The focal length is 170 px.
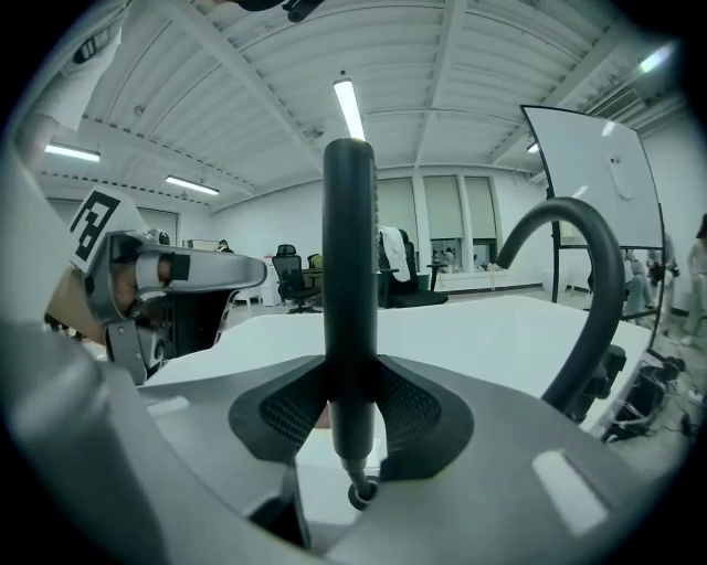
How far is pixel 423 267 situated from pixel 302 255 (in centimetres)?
267.5

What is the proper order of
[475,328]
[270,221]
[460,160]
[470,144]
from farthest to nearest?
[270,221] → [460,160] → [470,144] → [475,328]

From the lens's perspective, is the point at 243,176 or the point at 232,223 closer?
the point at 243,176

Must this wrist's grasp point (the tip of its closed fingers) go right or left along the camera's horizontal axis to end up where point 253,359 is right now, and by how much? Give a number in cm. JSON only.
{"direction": "left", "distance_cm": 48.2}

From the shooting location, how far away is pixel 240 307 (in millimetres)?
3573

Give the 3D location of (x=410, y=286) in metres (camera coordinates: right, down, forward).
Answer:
(0.603, 0.094, 1.770)

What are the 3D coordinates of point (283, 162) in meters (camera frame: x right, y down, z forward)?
(-1.426, -2.294, 2.798)

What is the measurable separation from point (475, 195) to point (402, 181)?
167.3 cm

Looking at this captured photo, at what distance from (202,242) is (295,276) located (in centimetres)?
347.3

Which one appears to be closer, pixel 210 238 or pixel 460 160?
pixel 460 160

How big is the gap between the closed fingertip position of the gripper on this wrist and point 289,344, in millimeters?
796

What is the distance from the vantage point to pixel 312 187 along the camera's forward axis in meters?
3.534

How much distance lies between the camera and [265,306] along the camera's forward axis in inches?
141.46

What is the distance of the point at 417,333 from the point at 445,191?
141.48 inches

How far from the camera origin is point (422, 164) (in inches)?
115.22

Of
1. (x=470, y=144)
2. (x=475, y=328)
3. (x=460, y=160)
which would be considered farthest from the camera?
(x=460, y=160)

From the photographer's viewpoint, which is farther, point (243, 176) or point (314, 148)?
point (243, 176)

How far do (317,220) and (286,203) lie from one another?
94.1 cm

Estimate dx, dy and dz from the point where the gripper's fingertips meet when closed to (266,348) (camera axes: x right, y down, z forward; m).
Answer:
(-0.437, 0.303, 0.643)

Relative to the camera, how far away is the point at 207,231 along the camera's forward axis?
12.767 ft

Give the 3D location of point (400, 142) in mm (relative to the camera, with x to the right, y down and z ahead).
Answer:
(815, -2426, 2471)

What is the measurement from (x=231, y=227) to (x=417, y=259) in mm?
4946

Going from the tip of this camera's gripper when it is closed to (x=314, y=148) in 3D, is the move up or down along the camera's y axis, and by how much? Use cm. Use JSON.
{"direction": "up", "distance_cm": 233.5}

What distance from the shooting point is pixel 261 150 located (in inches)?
90.04

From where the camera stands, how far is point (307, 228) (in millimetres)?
3646

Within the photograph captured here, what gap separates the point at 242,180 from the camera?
3.093 meters

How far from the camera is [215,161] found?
2.180 meters
